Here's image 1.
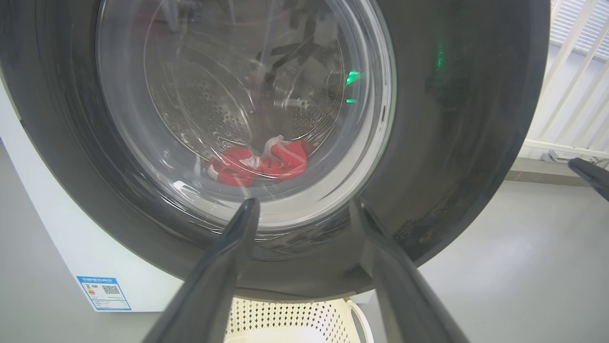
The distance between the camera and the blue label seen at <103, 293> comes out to 41.2 cm.
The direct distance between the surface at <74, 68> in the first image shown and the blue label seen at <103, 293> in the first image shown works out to 40.7 cm.
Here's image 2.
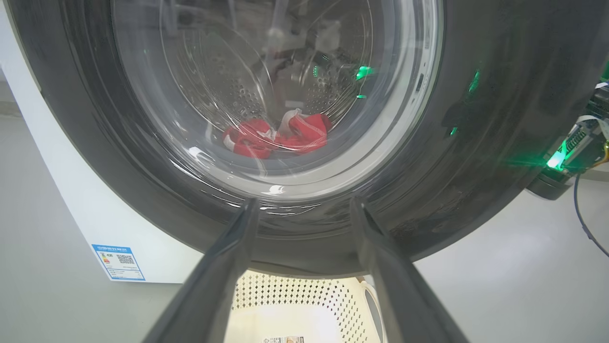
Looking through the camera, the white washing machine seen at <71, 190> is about 32.6 cm away.
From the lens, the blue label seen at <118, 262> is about 42.2 cm away.
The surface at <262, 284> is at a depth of 44.7 cm.
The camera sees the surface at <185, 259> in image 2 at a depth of 42.6 cm.
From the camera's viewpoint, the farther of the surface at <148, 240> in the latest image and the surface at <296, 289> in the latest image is the surface at <296, 289> in the latest image.
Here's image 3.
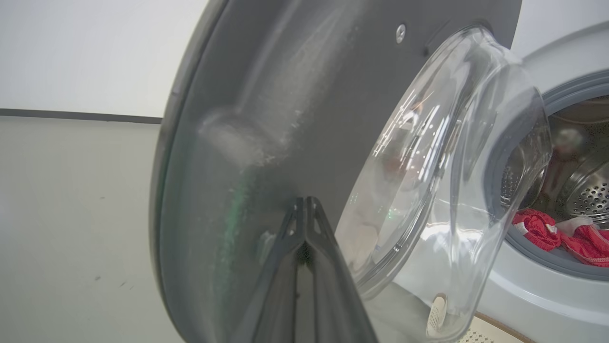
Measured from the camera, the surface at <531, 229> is 41.7 cm away.
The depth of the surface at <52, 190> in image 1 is 29.9 cm.
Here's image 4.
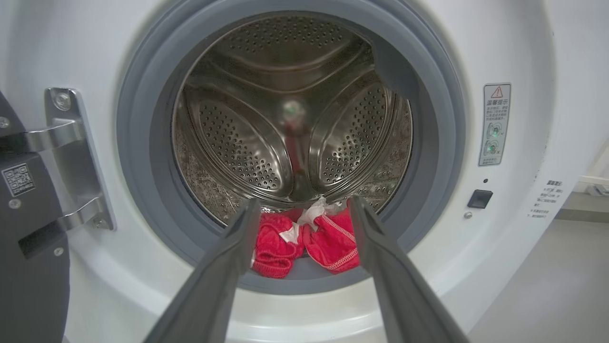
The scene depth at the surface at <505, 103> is 20.0 cm.
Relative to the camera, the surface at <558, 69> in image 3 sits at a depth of 30.2 cm.
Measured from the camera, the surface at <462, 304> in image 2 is 53.0 cm away.
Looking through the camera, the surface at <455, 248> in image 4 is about 27.5 cm away.
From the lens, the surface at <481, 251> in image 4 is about 26.4 cm away.
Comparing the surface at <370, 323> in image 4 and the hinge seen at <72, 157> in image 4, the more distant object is the surface at <370, 323> in image 4.
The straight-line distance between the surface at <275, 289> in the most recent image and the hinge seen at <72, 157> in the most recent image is 25.5 cm.
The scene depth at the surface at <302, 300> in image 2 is 47.3 cm.
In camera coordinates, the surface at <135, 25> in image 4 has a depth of 16.2 cm.
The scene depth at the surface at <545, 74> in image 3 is 31.3 cm.
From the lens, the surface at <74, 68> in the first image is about 22.8 cm away.
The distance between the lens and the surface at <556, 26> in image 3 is 28.3 cm.
